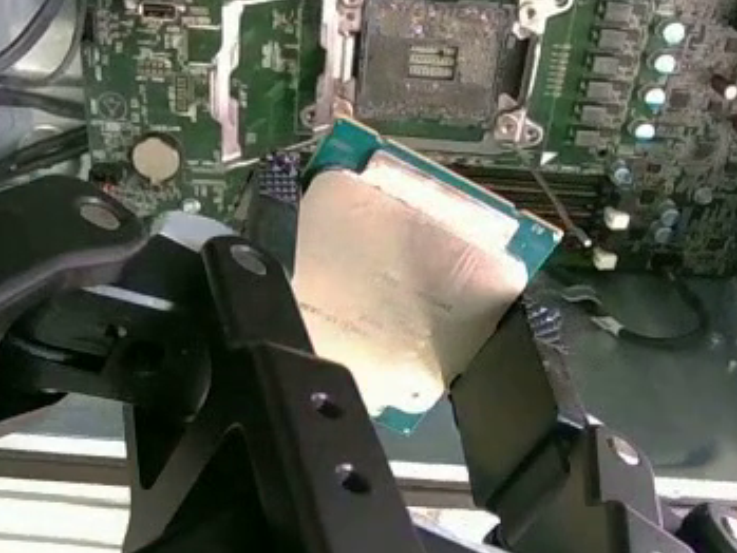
How far off is the cpu at <395, 288> from whoever took this picture?
6 inches, roughly.
For this image, determine the depth of point <558, 91>.
I'd estimate 14 inches.
Point <423, 13> closer than 20 inches to the lens?
Yes.
What's the distance to point <706, 530> from the camera position?
Roughly 4 inches from the viewpoint.
Looking at this photo, is point <708, 330> or point <522, 252> farther from where the picture was taken?
Probably point <708, 330>.
How far back from the lens is point <524, 20>?
It's about 13 inches away.
What's the distance to point <609, 62> from the camera position?
I'd estimate 14 inches.
